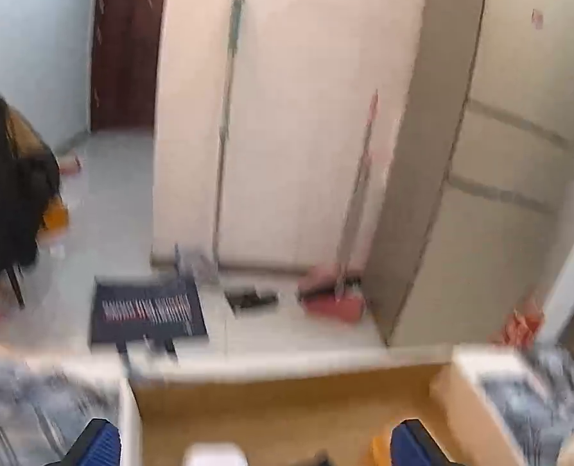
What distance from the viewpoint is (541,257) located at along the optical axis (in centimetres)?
127.6

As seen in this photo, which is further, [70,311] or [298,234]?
[298,234]

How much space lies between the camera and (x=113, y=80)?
11.819 ft

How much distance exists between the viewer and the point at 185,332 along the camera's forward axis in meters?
1.347

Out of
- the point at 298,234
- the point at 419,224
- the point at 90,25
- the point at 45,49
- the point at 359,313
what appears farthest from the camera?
the point at 90,25

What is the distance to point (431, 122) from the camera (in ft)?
4.117

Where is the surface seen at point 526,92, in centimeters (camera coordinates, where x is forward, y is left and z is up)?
(99.6, -72.3, 46.7)

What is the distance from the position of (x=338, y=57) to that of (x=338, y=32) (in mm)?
101

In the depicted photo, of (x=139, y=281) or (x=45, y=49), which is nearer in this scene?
(x=139, y=281)

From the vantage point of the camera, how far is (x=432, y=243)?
4.006 feet

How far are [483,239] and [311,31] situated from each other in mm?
948

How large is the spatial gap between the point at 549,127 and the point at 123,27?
149.20 inches

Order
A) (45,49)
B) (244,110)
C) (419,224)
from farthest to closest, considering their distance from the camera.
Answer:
(45,49)
(244,110)
(419,224)

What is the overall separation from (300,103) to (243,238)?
61.5 centimetres

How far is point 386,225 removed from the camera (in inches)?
61.72

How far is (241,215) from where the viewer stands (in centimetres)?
162.0

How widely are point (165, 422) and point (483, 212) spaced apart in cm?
120.8

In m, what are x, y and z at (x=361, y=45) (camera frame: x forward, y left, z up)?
(1.368, -0.286, 0.727)

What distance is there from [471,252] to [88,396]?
50.09 inches

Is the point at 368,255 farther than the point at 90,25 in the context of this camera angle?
No

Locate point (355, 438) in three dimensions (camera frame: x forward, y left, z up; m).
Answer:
(0.239, -0.049, -0.137)

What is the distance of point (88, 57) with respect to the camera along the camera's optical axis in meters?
3.432

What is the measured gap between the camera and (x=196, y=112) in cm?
141.9
